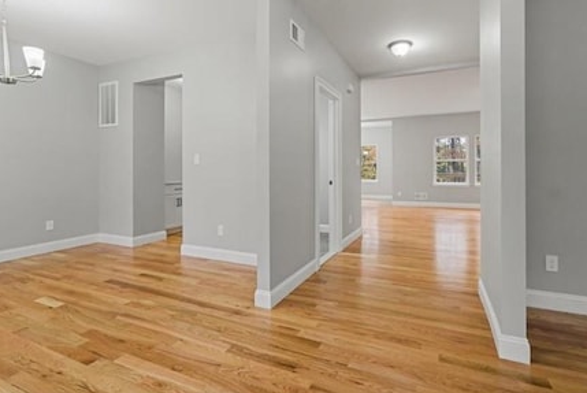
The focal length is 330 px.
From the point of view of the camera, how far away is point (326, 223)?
6.09 metres

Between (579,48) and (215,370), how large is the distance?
3.42 m

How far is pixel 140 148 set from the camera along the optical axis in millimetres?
5008

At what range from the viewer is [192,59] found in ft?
14.2

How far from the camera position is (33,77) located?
3123 millimetres

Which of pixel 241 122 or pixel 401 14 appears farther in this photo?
pixel 241 122

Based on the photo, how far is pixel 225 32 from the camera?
151 inches

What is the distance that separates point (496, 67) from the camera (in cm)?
204

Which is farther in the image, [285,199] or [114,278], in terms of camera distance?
[114,278]

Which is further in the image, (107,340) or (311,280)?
(311,280)

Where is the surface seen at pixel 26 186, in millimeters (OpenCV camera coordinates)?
(-3444, -151, 4430)

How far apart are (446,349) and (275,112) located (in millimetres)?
2088

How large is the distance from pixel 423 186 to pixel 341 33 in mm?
7177

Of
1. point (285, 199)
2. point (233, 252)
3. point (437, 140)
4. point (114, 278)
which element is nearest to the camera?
point (285, 199)

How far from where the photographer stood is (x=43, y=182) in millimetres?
4602

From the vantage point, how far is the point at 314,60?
352 centimetres

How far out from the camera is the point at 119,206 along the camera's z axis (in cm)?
511

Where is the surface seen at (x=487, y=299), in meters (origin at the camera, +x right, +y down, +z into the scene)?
(1.48, 0.76, 2.52)

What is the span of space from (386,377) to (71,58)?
18.2ft

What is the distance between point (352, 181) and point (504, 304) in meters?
3.31

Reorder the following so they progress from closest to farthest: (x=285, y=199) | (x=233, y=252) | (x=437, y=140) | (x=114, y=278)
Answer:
(x=285, y=199)
(x=114, y=278)
(x=233, y=252)
(x=437, y=140)

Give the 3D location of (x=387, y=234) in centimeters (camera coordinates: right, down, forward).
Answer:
(165, 63, 574)

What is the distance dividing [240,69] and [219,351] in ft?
10.3
